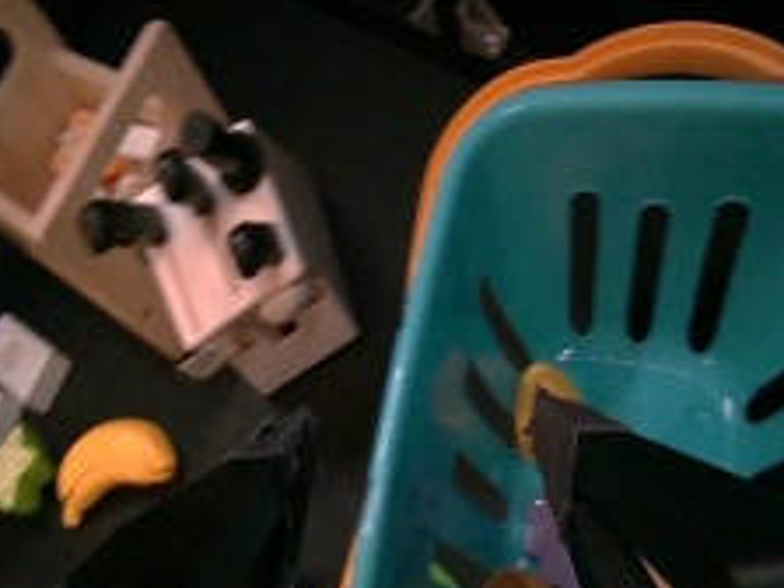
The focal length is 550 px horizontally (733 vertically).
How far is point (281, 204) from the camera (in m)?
0.28
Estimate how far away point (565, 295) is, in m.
0.30
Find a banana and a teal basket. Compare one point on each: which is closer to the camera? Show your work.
Banana: at (110, 456), depth ≈ 36.1 cm
Teal basket: at (673, 246), depth ≈ 25.8 cm
Comparison: 25.8 < 36.1
Answer: teal basket
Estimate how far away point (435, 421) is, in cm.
24.1
